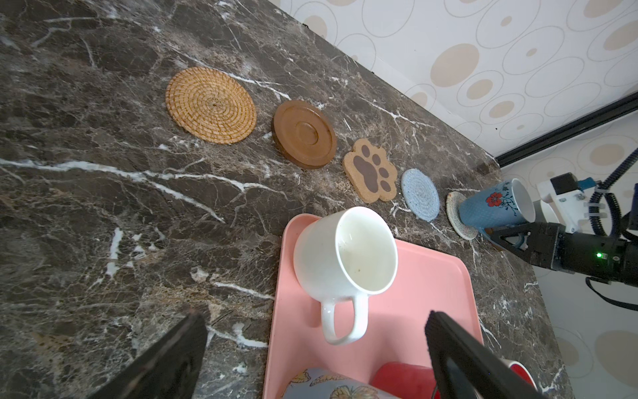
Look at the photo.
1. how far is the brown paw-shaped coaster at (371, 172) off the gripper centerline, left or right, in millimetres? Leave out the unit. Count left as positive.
-101
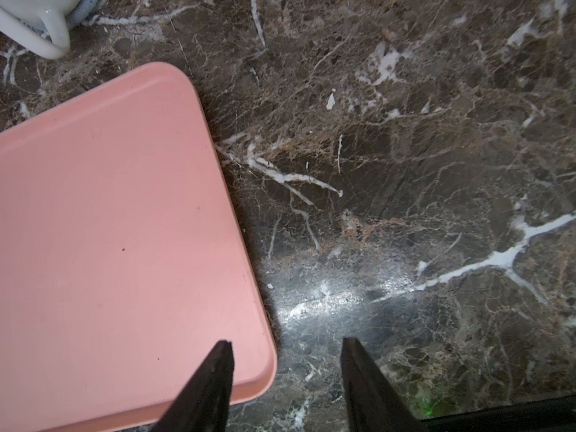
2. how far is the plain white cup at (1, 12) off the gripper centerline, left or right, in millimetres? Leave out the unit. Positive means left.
179
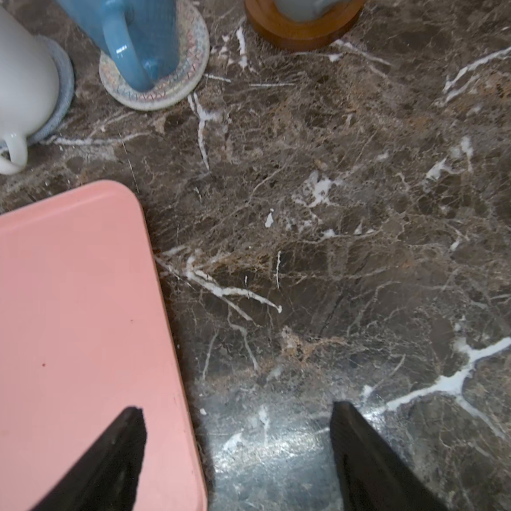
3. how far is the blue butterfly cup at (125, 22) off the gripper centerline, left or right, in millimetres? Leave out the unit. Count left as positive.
65
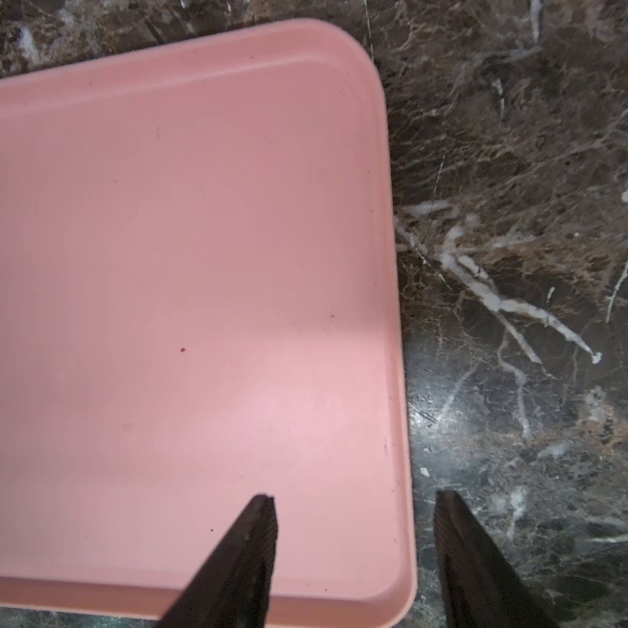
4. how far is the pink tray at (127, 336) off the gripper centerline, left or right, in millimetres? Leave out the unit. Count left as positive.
118
